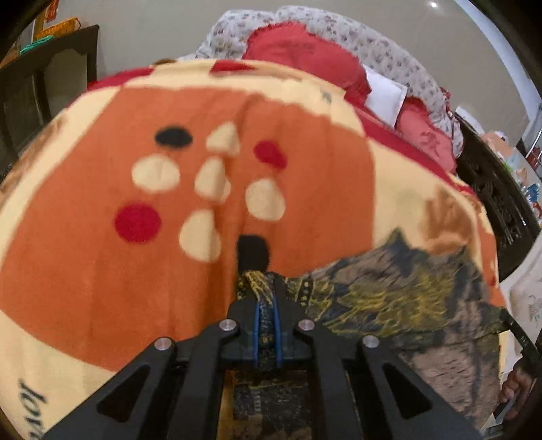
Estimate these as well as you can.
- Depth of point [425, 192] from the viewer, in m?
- 0.195 m
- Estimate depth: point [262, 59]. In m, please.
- 0.466 m
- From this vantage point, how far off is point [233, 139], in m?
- 0.154 m
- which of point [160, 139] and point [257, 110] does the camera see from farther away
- point [257, 110]
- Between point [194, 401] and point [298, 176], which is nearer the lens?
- point [194, 401]
